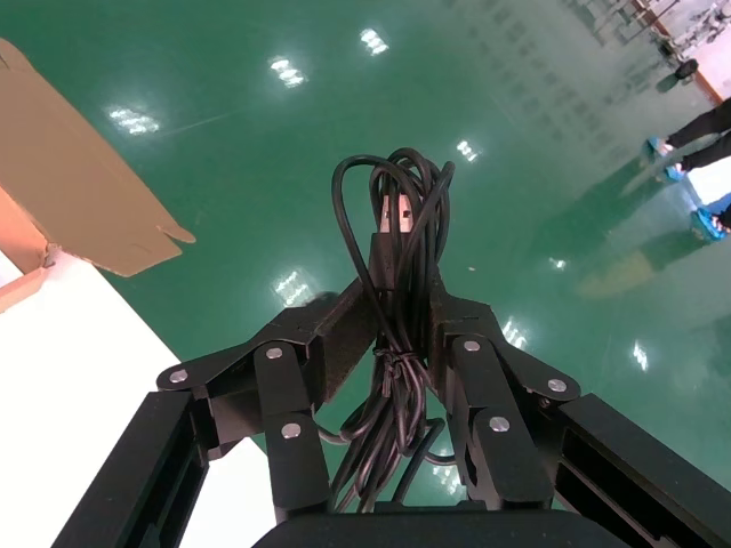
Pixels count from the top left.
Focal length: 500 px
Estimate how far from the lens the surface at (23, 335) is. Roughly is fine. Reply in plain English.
Approximately 392 mm.
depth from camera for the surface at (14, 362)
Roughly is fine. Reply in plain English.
380 mm from the camera.
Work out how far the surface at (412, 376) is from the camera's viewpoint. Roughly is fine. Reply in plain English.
Depth: 139 mm.
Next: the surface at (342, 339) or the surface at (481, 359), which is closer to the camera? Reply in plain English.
The surface at (481, 359) is closer to the camera.
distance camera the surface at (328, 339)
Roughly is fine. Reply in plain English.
The depth is 122 mm.
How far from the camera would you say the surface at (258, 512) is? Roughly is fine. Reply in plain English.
Roughly 434 mm from the viewpoint.
